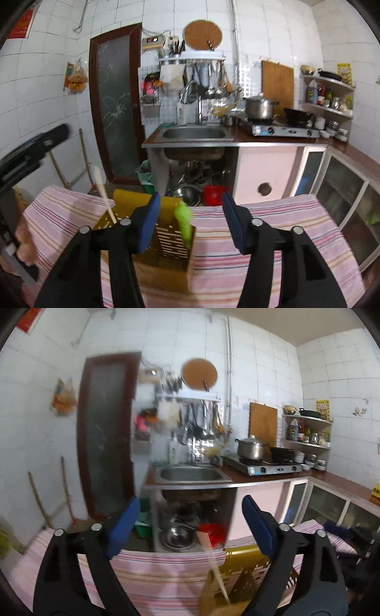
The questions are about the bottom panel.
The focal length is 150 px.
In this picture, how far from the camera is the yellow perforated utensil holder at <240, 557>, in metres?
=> about 0.173 m
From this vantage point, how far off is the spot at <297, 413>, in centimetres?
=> about 149.3 cm
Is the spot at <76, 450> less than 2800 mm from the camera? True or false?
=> true
